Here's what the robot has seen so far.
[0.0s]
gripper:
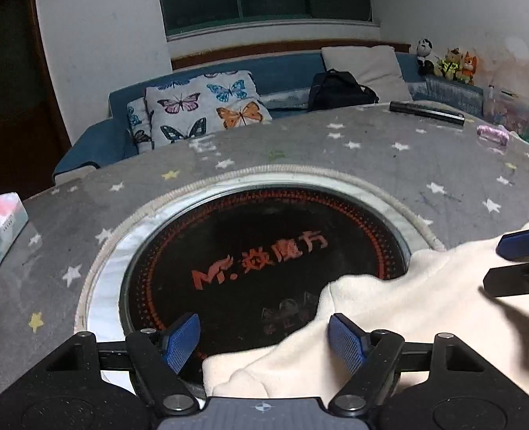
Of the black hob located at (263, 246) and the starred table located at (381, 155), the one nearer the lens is the black hob.
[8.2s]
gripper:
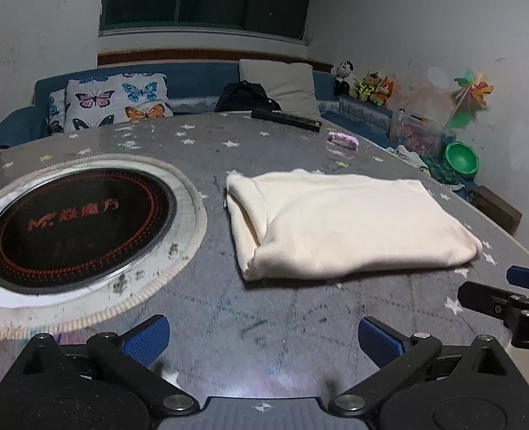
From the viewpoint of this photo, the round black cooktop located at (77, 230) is 0.257 m away.
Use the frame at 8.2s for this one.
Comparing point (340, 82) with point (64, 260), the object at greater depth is point (340, 82).
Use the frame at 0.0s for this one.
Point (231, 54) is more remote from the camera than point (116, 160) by 0.681 m.
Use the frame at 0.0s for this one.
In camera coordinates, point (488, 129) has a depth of 0.418 m.
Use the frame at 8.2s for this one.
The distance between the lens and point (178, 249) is 0.251 m.
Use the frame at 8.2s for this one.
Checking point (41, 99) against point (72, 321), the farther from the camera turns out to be point (41, 99).
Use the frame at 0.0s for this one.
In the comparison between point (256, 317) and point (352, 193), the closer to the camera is point (256, 317).
